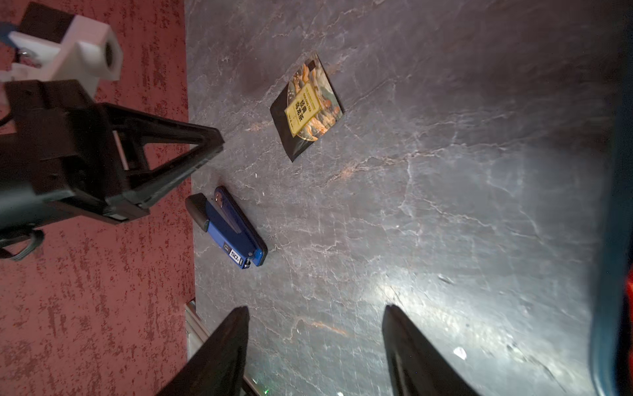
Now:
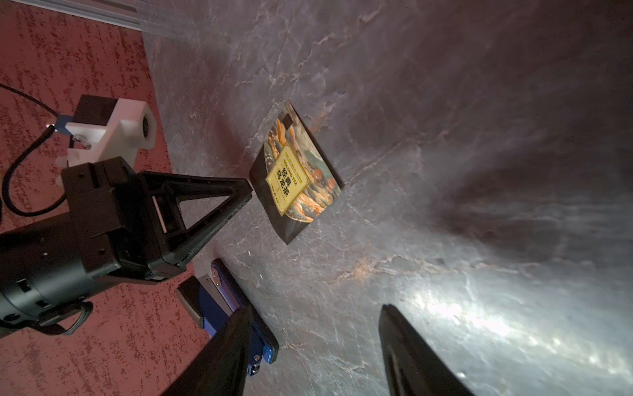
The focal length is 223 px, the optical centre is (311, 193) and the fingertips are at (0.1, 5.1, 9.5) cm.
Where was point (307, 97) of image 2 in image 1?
[329, 50]
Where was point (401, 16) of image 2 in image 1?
[396, 4]
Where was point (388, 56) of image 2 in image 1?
[386, 27]
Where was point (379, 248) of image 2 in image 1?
[360, 153]
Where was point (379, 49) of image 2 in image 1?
[382, 22]
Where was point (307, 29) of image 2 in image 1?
[338, 3]
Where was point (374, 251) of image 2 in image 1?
[357, 156]
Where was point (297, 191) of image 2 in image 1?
[310, 116]
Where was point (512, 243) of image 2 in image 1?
[433, 138]
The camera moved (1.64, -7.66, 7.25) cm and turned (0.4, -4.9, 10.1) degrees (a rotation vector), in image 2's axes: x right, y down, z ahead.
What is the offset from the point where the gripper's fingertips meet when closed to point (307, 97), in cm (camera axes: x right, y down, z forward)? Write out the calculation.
Match in image 1: (329, 50)
Lens distortion: small, but non-square pixels can throw off triangulation
Estimated depth ≈ 15.6 cm
Right of the camera ≈ -0.3 cm
Down from the camera ≈ -6.3 cm
Offset = (right, down, depth) - fingertips = (-0.3, -6.3, 15.6) - (0.1, 5.1, 9.5) = (-0.4, -11.4, 6.1) cm
Is that point where the fingertips would close? no
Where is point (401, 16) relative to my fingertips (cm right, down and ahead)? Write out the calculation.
Match in image 1: (396, 4)
Lens distortion: small, but non-square pixels can throw off triangulation
Estimated depth ≈ 10.6 cm
Right of the camera ≈ 4.3 cm
Down from the camera ≈ -7.9 cm
Offset = (right, down, depth) - fingertips = (4.3, -7.9, 10.6) - (0.1, 5.1, 9.5) = (4.2, -13.0, 1.1) cm
Is that point where the fingertips would close? no
